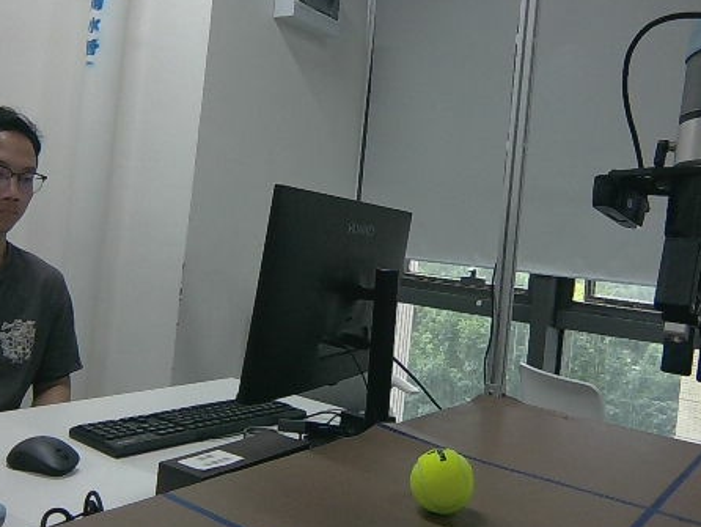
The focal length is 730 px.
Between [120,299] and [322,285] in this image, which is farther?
[120,299]

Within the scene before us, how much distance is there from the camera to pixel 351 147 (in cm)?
306.0

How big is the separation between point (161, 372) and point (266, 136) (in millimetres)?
887

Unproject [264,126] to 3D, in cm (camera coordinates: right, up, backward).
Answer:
(-30.6, 48.9, -259.4)

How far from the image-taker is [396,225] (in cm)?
139.5

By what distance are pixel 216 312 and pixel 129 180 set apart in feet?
1.754

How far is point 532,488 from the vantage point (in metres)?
0.897

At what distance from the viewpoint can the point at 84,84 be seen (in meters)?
2.423

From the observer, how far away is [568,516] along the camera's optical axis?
0.821 metres

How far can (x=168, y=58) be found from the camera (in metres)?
2.402

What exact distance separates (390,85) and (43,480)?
7.600 ft

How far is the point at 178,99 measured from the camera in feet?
7.802

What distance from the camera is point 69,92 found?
2.628 metres

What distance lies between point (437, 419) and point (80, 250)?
1675 millimetres

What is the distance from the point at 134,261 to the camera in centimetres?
246.8

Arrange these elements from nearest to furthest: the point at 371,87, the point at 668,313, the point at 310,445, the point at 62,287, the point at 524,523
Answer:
the point at 668,313
the point at 524,523
the point at 310,445
the point at 62,287
the point at 371,87

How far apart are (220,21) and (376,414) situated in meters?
1.615

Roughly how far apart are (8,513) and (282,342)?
0.404 meters

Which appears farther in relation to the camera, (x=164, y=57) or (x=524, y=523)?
(x=164, y=57)

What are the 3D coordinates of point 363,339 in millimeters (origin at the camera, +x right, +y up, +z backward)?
(24, -134, -1311)

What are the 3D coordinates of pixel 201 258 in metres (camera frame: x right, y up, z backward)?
(-0.487, 0.017, -2.417)

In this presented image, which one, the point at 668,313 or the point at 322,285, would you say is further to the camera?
the point at 322,285

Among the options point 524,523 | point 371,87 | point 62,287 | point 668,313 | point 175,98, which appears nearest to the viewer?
point 668,313
